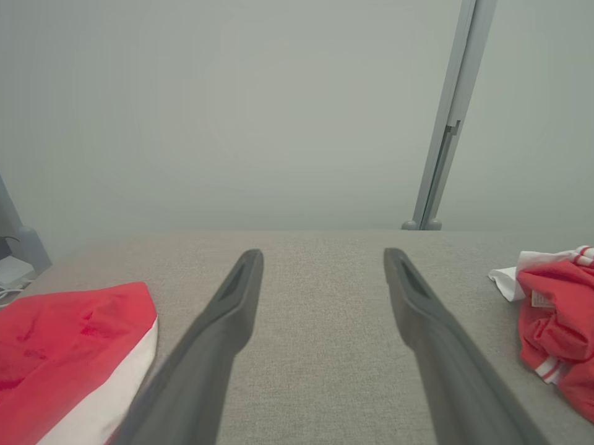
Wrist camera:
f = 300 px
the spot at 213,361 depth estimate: 7 cm
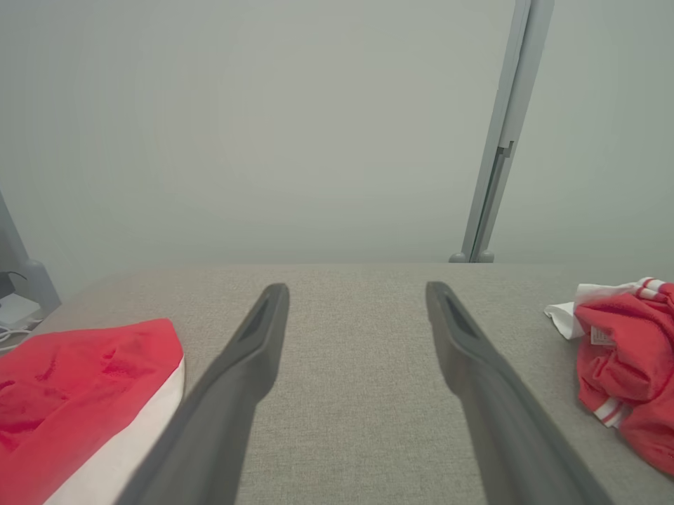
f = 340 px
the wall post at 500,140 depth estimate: 71 cm
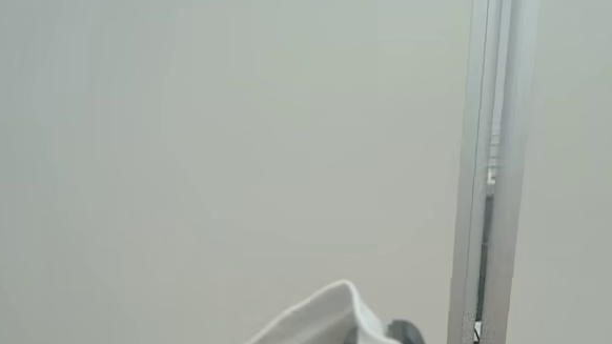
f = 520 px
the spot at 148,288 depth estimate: 80 cm
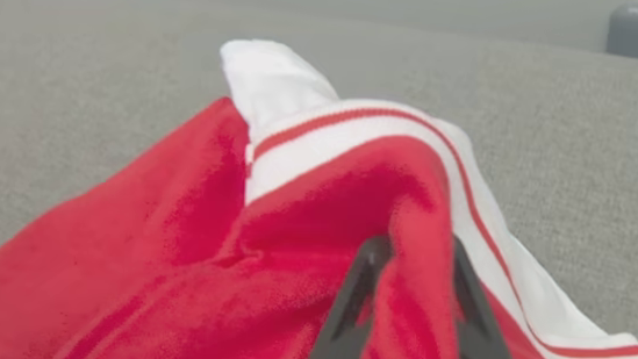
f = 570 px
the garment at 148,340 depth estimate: 10 cm
